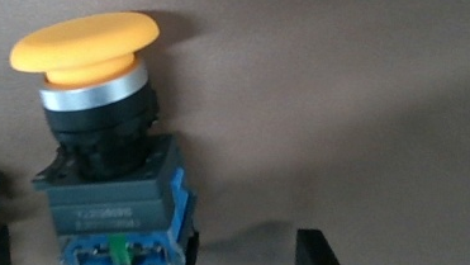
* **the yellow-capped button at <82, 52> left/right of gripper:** Left
